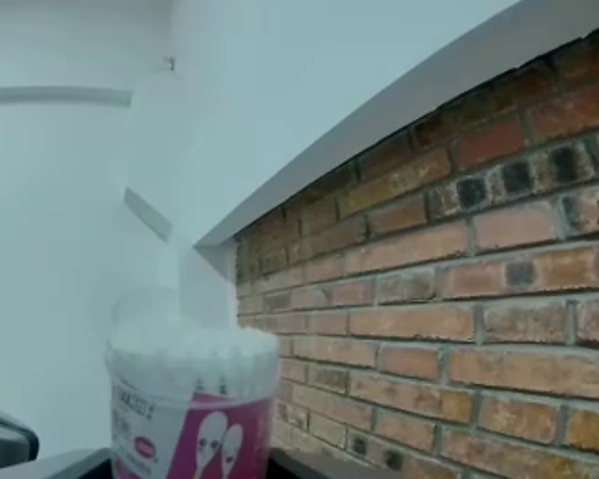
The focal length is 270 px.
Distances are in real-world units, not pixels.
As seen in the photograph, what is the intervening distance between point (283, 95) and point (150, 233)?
697mm

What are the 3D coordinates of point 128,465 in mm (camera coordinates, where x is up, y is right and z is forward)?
(-56, -39, 44)

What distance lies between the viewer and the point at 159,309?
86.0 cm

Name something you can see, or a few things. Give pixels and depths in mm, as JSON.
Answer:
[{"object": "cotton swab container", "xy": [189, 447], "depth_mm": 46}]

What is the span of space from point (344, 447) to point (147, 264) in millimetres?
839

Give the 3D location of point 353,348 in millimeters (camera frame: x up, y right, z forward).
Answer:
(-202, 113, 528)

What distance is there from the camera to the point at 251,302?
33.22 inches

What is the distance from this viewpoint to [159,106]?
99.5 centimetres

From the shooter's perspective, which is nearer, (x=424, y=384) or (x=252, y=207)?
(x=424, y=384)

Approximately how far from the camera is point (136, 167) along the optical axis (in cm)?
85.7

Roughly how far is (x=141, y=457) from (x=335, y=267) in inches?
22.26

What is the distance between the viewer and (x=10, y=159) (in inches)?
26.15

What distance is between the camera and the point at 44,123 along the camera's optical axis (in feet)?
2.57

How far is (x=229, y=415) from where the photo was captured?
5.2cm

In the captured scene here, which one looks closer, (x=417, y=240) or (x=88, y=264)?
(x=417, y=240)

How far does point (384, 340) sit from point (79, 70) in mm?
1420

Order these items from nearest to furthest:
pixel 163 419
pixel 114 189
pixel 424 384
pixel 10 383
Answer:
1. pixel 163 419
2. pixel 424 384
3. pixel 10 383
4. pixel 114 189

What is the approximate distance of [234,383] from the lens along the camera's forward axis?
54mm
